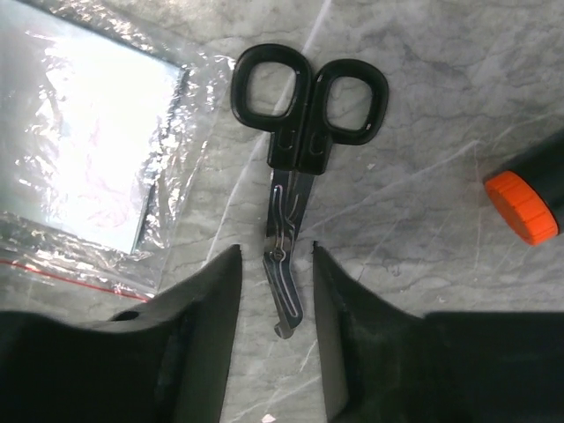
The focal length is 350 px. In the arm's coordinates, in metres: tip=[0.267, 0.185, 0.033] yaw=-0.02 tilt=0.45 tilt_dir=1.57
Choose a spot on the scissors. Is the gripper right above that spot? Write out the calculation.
Scissors: at (304, 136)
Spot straight below the gripper: (278, 233)
Gap right in the picture ≈ 0.011 m
Gap up in the picture ≈ 0.047 m
Picture right, in the arm's axes = (cos(yaw), sin(yaw)) = (cos(-0.02), sin(-0.02)) = (1.000, -0.020)
Picture up, in the arm's axes = (-sin(yaw), cos(yaw)) = (0.020, 1.000)
Move = gap right × picture right + gap up × picture up = 0.011 × (1.000, -0.020) + 0.047 × (0.020, 1.000) = (0.012, 0.047) m
Goal = tip + move = (0.267, 0.185) + (0.012, 0.047) = (0.279, 0.232) m
Length of the move = √(0.012² + 0.047²) = 0.049 m
Lined up (within 0.02 m)? 0.049 ≥ 0.02, so no
